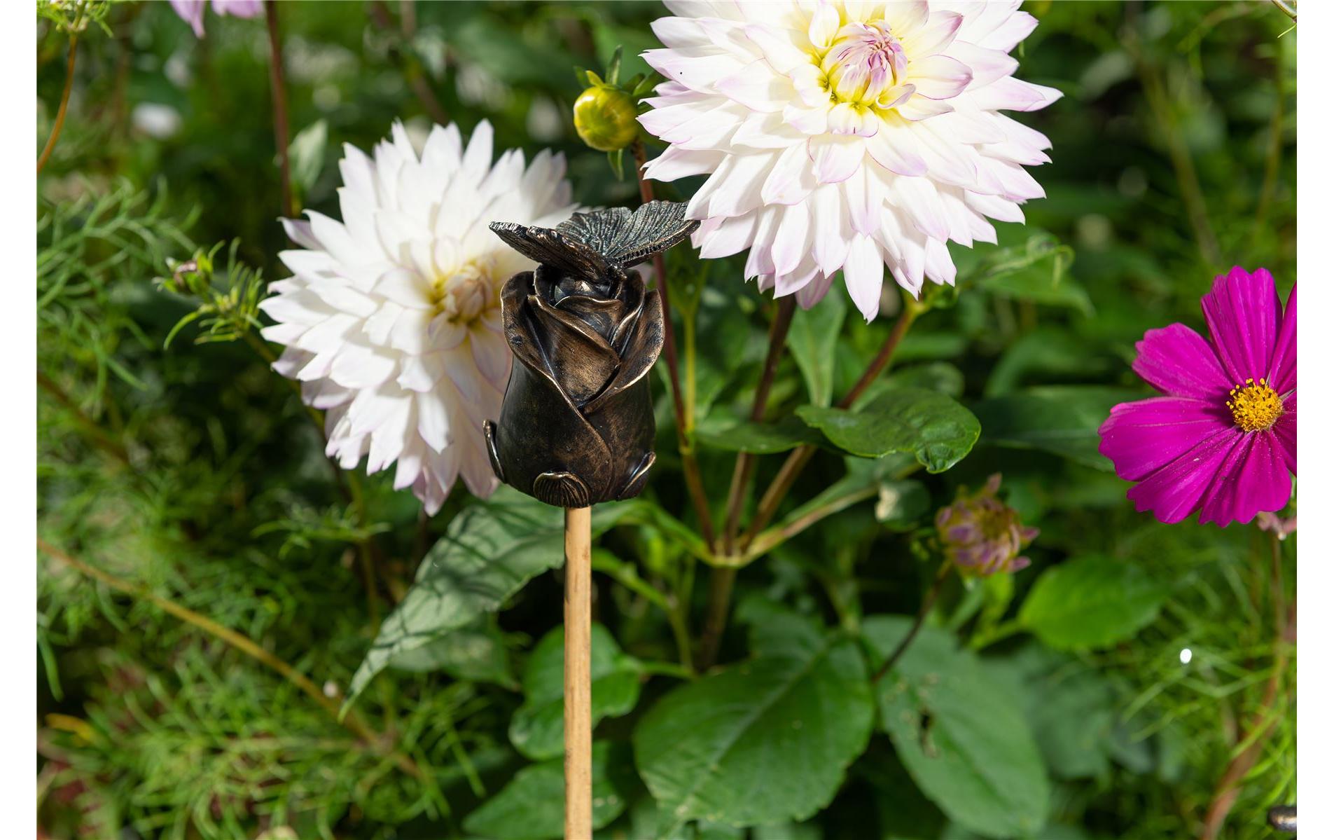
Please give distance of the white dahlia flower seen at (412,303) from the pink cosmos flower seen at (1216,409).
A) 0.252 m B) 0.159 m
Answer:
A
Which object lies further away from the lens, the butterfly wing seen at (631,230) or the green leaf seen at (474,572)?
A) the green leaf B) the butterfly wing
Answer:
A
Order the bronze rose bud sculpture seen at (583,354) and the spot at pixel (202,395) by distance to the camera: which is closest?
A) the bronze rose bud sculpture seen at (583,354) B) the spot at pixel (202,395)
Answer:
A
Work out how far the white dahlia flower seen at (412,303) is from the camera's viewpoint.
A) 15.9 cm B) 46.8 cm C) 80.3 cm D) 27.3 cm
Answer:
B
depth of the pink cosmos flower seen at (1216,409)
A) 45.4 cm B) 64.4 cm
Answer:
A
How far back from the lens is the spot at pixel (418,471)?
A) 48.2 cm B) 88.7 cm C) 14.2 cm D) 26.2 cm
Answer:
A
